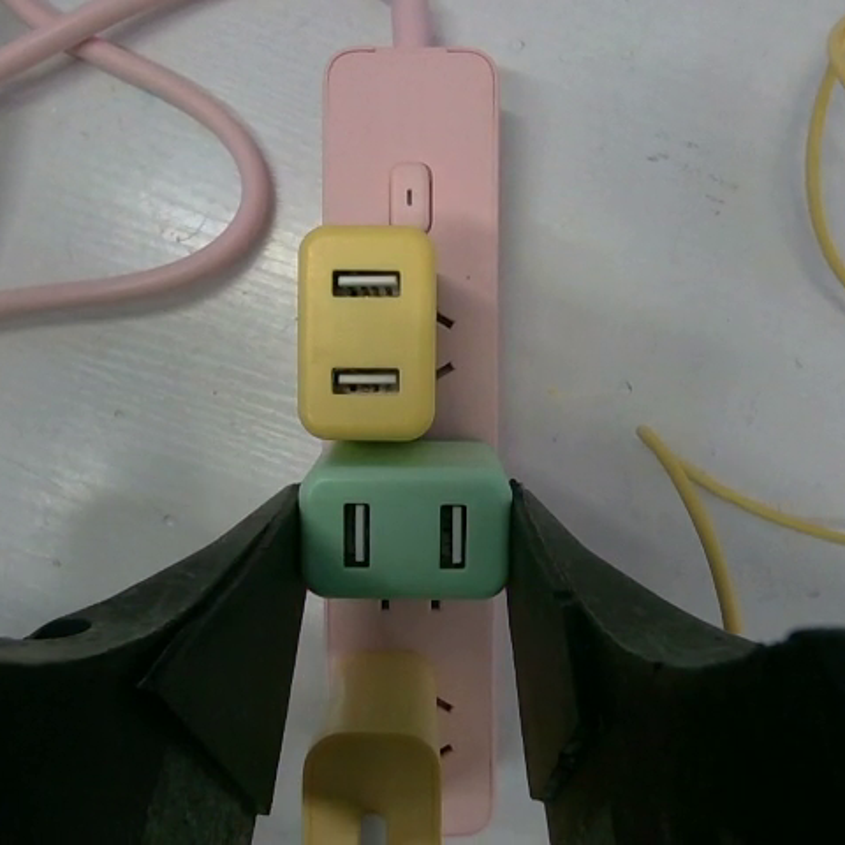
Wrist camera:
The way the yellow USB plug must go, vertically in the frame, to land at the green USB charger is down.
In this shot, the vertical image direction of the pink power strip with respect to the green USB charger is up.
